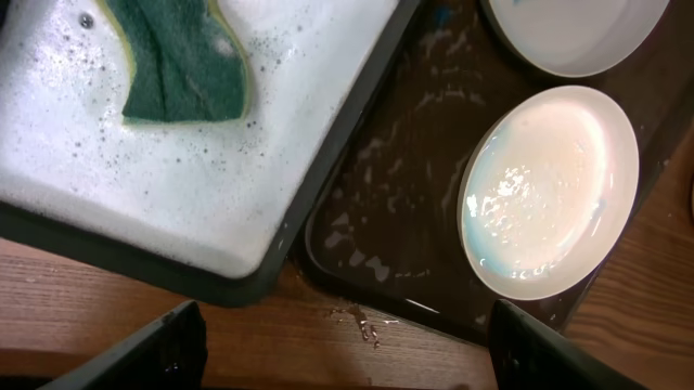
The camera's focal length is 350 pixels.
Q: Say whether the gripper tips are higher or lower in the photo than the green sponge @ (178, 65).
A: lower
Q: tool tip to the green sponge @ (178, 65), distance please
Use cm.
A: 16.1 cm
